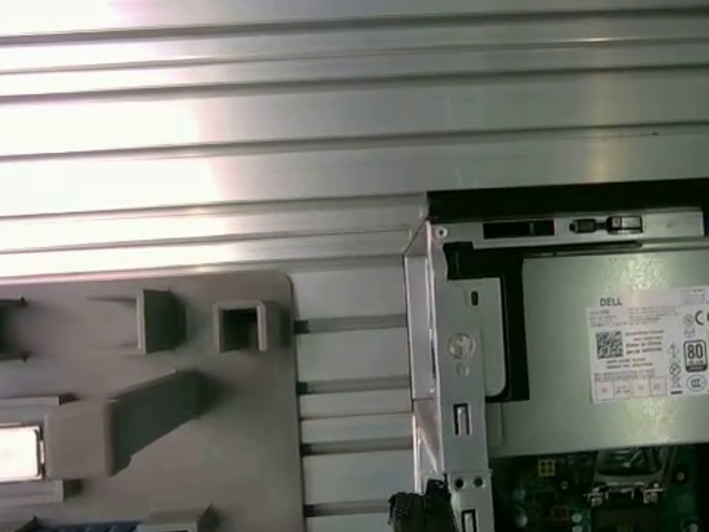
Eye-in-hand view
[request] The spot at pixel 508,88 and the grey plastic fixture at 234,416: distance?
A. 142 mm B. 281 mm
[reply] B
[request] How far from the camera would you say the spot at pixel 284,354 is?
A. 377 mm B. 182 mm
[reply] A
[request] Work out how far the grey power supply at 653,356 is from the camera's viewpoint.
A. 219 mm B. 129 mm
[reply] A
[request] Camera-to-grey plastic fixture at 234,416 range?
A. 576 mm B. 374 mm
[reply] B
[request] What's the range from the camera to the cpu at 15,453?
A. 362 mm B. 777 mm C. 1668 mm D. 169 mm
[reply] A
[request] By how much does the camera's distance to the spot at pixel 65,304 exceed its distance to the spot at pixel 499,363?
A. 271 mm B. 425 mm C. 173 mm D. 666 mm
[reply] C
[request] How far are the cpu at 15,453 and the grey power supply at 653,356 from each other?
A. 364 mm B. 195 mm
[reply] A
